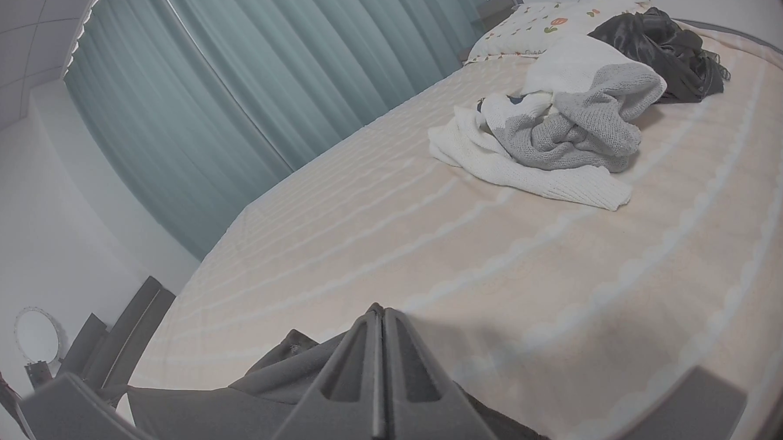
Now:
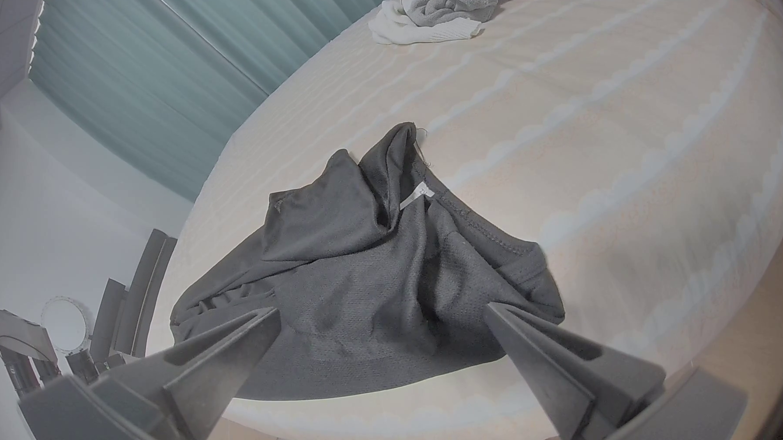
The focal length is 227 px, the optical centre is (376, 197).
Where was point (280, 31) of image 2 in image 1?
[313, 107]
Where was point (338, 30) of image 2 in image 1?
[374, 114]
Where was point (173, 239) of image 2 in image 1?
[169, 294]
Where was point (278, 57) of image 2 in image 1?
[308, 133]
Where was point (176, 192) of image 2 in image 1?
[182, 245]
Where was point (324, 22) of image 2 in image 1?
[359, 103]
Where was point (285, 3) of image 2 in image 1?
[322, 78]
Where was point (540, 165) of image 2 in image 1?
out of view
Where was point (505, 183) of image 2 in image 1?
out of view
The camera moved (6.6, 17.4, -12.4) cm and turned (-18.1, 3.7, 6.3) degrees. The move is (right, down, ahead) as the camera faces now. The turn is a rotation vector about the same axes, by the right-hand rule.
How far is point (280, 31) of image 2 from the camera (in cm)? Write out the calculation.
In image 1: (313, 107)
Lens distortion: too large to triangulate
Depth by eye ≈ 123.7 cm
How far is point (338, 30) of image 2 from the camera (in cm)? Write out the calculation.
In image 1: (374, 114)
Lens distortion: too large to triangulate
Depth by eye ≈ 129.9 cm
